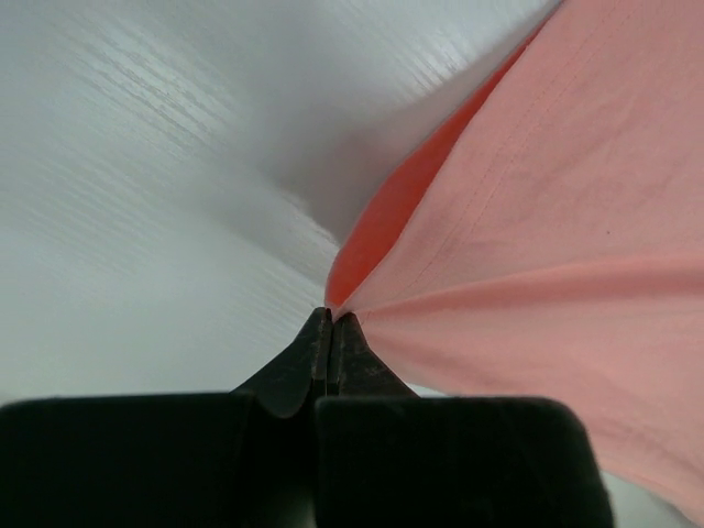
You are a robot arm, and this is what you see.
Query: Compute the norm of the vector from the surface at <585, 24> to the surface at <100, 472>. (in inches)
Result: Approximately 7.6 in.
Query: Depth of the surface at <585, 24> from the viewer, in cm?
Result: 15.5 cm, roughly.
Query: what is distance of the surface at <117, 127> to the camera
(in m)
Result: Looks like 0.156 m.
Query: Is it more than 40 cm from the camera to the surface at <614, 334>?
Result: No
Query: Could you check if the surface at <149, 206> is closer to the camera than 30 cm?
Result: Yes
